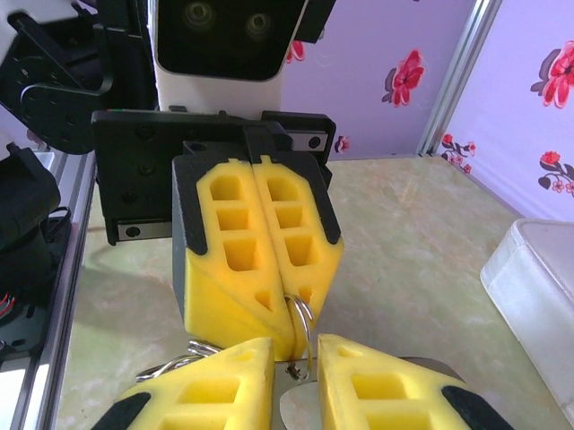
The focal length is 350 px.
Which is at less depth: point (360, 208) or point (273, 114)?
=> point (273, 114)
i need the depth for point (502, 91)
Report lengths in inches. Digits only.
=> 27
What's the distance from my viewpoint to point (50, 374) (inches)? Digits only.
=> 12
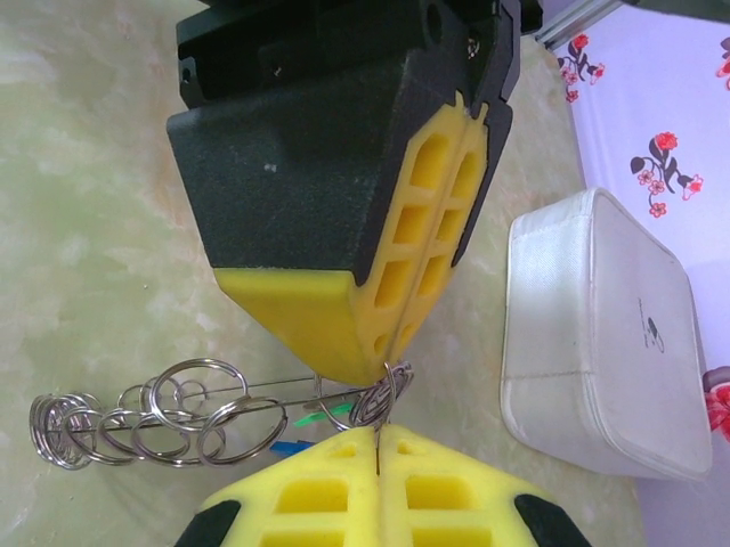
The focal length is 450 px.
Which is at less depth: point (91, 121) or point (391, 294)?
=> point (391, 294)
i need the depth for point (32, 449)
Report lengths in inches. Digits only.
=> 8
What's the distance from my viewpoint to point (534, 222) (inches)? Digits only.
=> 18
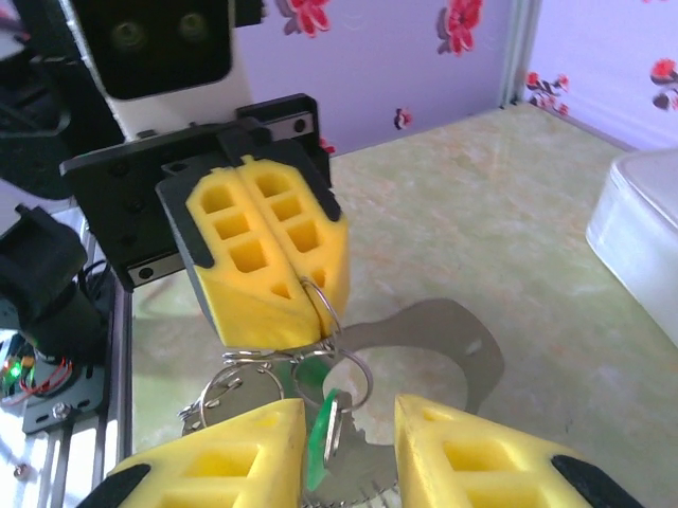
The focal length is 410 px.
Which is at less depth: point (30, 379) or point (117, 173)?
=> point (117, 173)
i need the depth for point (486, 449)
Report lengths in inches. Digits only.
=> 3
What's the distance from my viewpoint to point (160, 153) (inches)? Digits only.
=> 6
